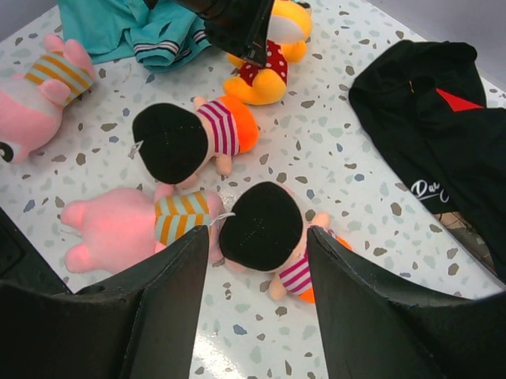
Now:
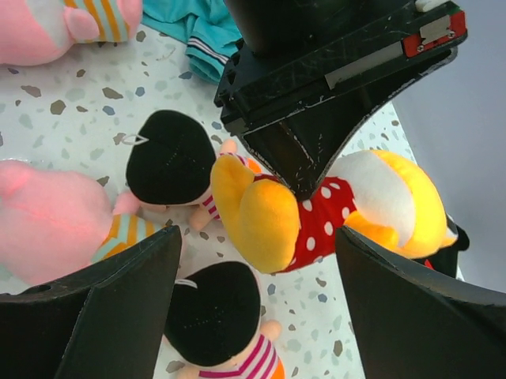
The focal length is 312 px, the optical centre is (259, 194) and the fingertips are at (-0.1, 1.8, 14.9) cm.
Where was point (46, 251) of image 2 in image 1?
[122, 245]
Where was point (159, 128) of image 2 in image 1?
[142, 125]
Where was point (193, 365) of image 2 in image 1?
[271, 272]
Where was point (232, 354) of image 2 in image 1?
[292, 248]
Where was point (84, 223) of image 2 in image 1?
[135, 216]
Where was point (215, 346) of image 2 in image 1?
[273, 247]
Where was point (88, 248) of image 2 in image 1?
[147, 230]
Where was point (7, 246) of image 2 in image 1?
[98, 254]
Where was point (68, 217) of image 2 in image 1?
[122, 217]
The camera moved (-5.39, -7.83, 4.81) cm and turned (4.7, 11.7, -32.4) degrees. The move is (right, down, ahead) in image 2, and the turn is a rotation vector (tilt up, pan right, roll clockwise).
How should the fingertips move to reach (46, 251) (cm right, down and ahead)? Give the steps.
Same point in image 1: (122, 245)
Lens distortion: small
Without the rotation = (122, 245) rotated by (-4.7, -11.7, 32.4) degrees = (24, 166)
Disparity in y = 166 - 251 = -85 px
Pixels from centre = 166 - 194 = -28 px
Depth = (focal length * move down - pixels from centre * move ahead) / disparity = (312 * (-7.83) - (-28) * 4.81) / (-85) = (-2442.96 - (-134.68)) / (-85) = -2308.28 / (-85) = 27.2 cm
Right of the camera ≈ -18.9 cm
Down from the camera ≈ 5.1 cm
Offset = (right, down, depth) - fingertips = (-18.9, 5.1, 27.2) - (-0.1, 1.8, 14.9) = (-18.8, 3.3, 12.3) cm
Between the fingers? no
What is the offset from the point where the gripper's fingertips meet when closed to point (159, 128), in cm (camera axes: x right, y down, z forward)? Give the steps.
Same point in image 1: (142, 125)
Lens distortion: small
Without the rotation = (142, 125) rotated by (-4.7, -11.7, 32.4) degrees = (124, 72)
Disparity in y = 72 - 128 = -56 px
Pixels from centre = 72 - 194 = -122 px
Depth = (focal length * move down - pixels from centre * move ahead) / disparity = (312 * (-7.83) - (-122) * 4.81) / (-56) = (-2442.96 - (-586.82)) / (-56) = -1856.14 / (-56) = 33.1 cm
Right of the camera = (x - centre x) * depth / focal length = (159 - 259) * 33.1 / 312 = -10.6 cm
Down from the camera = (y - centre y) * depth / focal length = (128 - 194) * 33.1 / 312 = -7.0 cm
Offset = (right, down, depth) - fingertips = (-10.6, -7.0, 33.1) - (-0.1, 1.8, 14.9) = (-10.5, -8.8, 18.2) cm
Between the fingers? no
